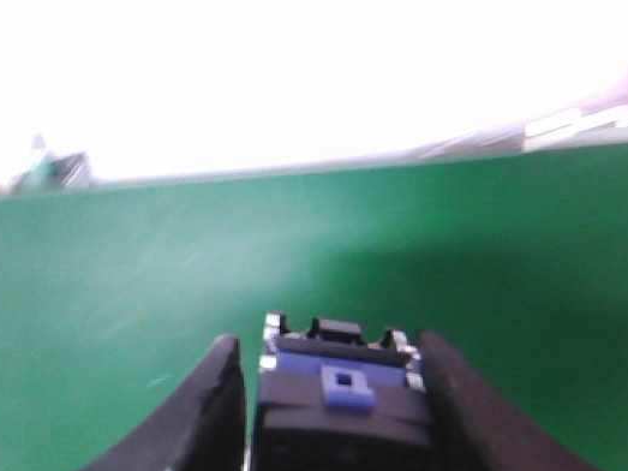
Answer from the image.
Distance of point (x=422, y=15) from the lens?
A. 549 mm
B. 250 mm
B. 250 mm
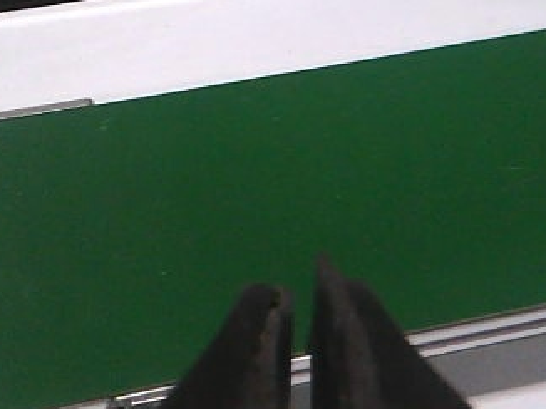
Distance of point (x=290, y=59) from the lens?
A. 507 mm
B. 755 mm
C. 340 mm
A. 507 mm
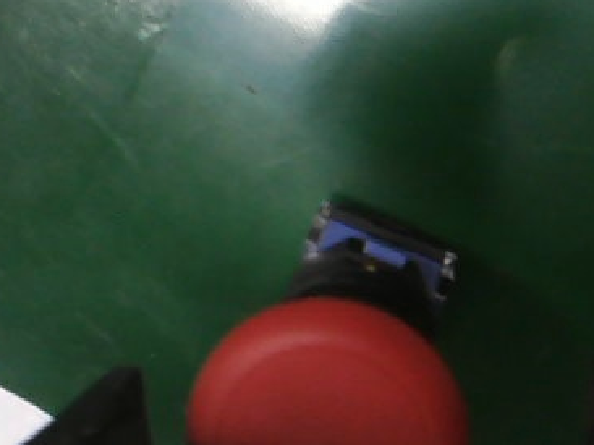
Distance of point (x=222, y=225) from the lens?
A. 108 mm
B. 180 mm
B. 180 mm
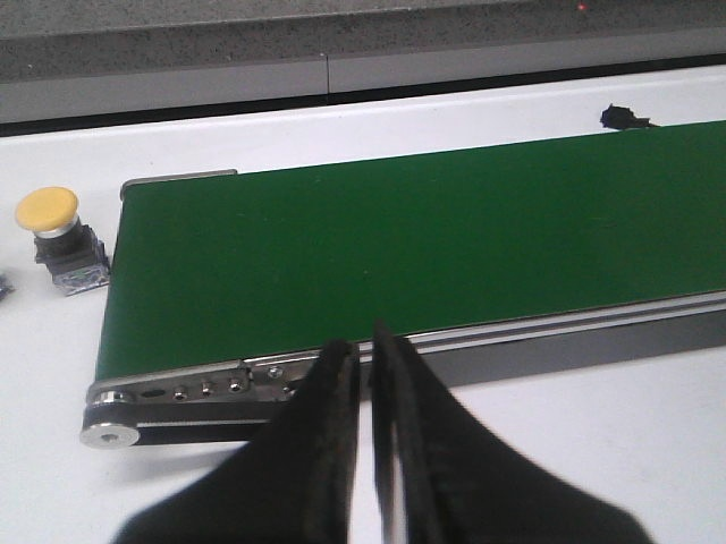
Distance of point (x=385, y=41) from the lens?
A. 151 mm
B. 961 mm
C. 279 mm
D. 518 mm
D. 518 mm
